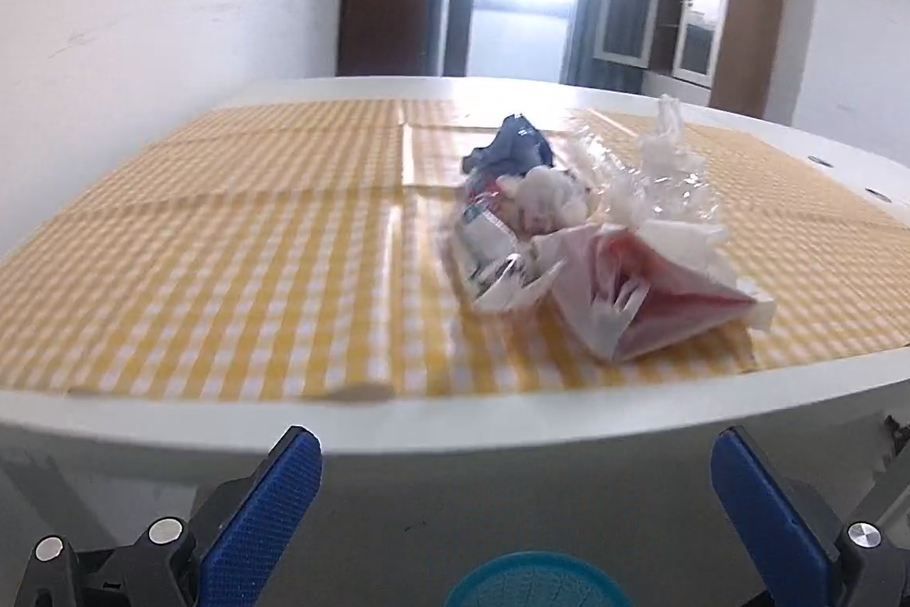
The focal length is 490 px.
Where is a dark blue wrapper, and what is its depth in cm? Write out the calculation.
Pixel: (517, 145)
Opposite edges: (488, 179), (539, 132)
Apparent span = √((539 - 488)² + (179 - 132)²) = 69 px
Real span ≈ 6.3 cm
Distance = focal length × real span / apparent span = 490 × 6.3 / 69 = 44.7 cm
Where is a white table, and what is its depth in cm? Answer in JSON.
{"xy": [588, 433], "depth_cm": 20.5}
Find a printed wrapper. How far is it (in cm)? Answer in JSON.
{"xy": [485, 244], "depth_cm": 30.9}
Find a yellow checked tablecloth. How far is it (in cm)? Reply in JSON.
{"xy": [233, 267], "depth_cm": 28.6}
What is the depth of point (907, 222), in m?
0.635
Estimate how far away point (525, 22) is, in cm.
329.7
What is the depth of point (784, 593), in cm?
7.0
